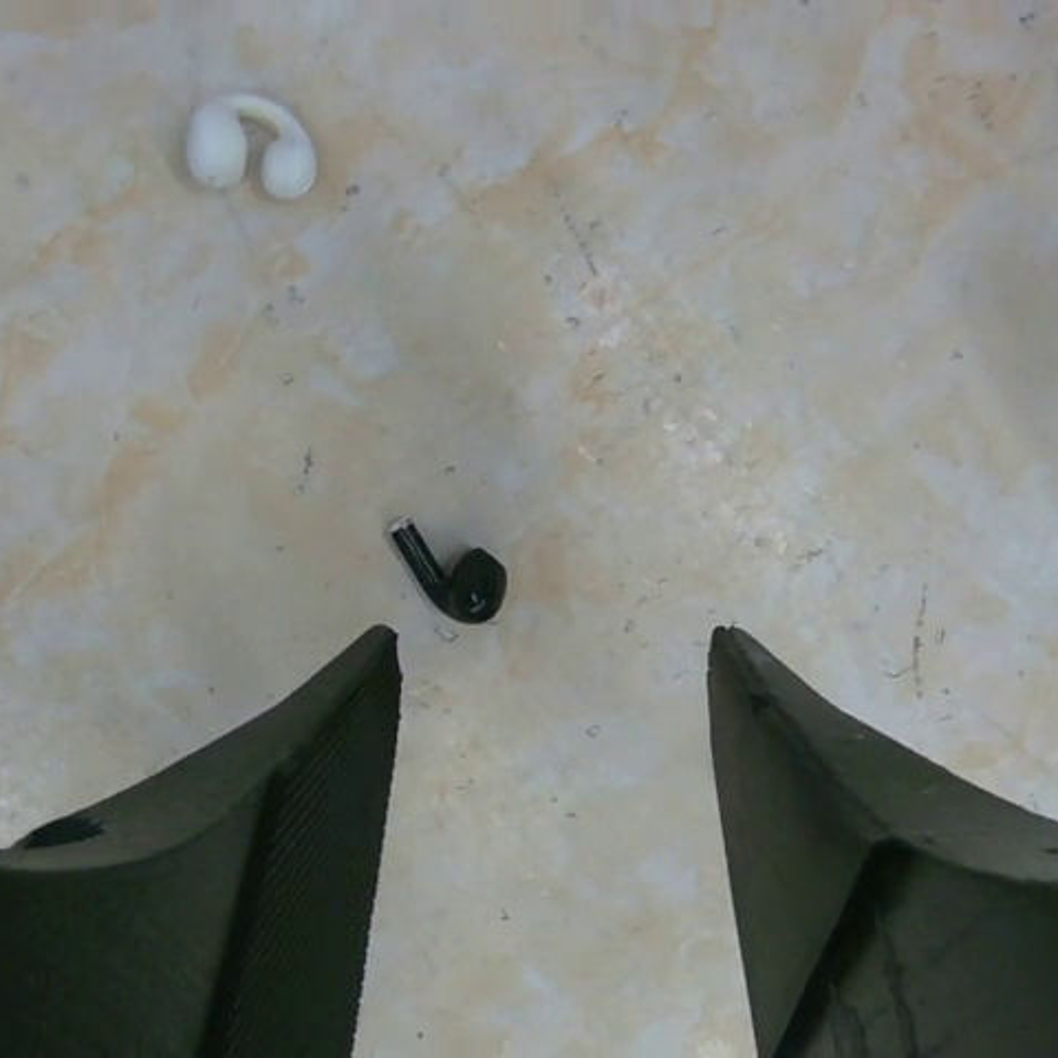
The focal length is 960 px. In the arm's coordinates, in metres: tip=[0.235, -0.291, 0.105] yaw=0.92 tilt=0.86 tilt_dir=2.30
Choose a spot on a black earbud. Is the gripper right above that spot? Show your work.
Black earbud: at (466, 589)
Going straight down, the gripper lands at: (480, 599)
Gap right in the picture ~ -0.003 m
Gap up in the picture ~ 0.003 m
Picture right, in the arm's axes = (cos(yaw), sin(yaw)) = (cos(0.92), sin(0.92)) = (0.606, 0.796)
Picture up, in the arm's axes = (-sin(yaw), cos(yaw)) = (-0.796, 0.606)
Move = gap right * picture right + gap up * picture up = -0.003 * (0.606, 0.796) + 0.003 * (-0.796, 0.606) = (-0.004, -0.001) m
Target = tip + move = (0.235, -0.291) + (-0.004, -0.001) = (0.231, -0.292) m
Length of the move = sqrt((-0.004)**2 + (-0.001)**2) = 0.004 m
Lined up (within 0.02 m)? 0.004 < 0.02, so yes
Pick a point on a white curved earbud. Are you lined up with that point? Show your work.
White curved earbud: at (219, 137)
Going straight down, the gripper lands at: (480, 599)
Gap right in the picture ~ -0.058 m
Gap up in the picture ~ 0.101 m
Picture right, in the arm's axes = (cos(yaw), sin(yaw)) = (cos(0.92), sin(0.92)) = (0.606, 0.796)
Picture up, in the arm's axes = (-sin(yaw), cos(yaw)) = (-0.796, 0.606)
Move = gap right * picture right + gap up * picture up = -0.058 * (0.606, 0.796) + 0.101 * (-0.796, 0.606) = (-0.116, 0.015) m
Target = tip + move = (0.235, -0.291) + (-0.116, 0.015) = (0.119, -0.276) m
Length of the move = sqrt((-0.116)**2 + 0.015**2) = 0.117 m
Lined up (within 0.02 m)? 0.117 >= 0.02, so no
